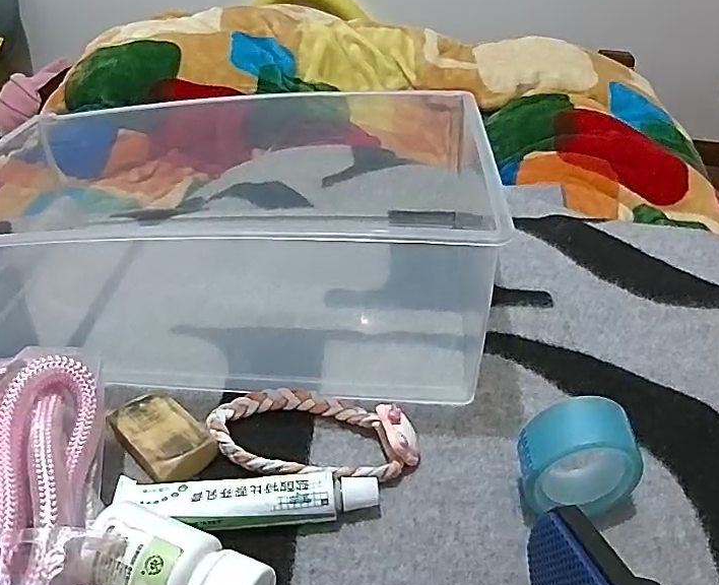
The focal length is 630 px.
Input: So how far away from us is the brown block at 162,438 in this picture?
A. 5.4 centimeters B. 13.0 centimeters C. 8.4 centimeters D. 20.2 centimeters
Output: D.
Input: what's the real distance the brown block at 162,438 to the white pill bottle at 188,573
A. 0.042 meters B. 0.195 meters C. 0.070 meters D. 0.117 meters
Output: C.
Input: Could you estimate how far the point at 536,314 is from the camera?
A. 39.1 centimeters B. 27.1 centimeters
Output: B.
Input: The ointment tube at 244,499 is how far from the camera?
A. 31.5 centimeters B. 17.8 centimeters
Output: B.
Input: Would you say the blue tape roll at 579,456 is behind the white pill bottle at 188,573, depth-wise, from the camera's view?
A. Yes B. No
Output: A.
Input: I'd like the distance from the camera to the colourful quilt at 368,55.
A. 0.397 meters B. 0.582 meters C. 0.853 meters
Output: C.
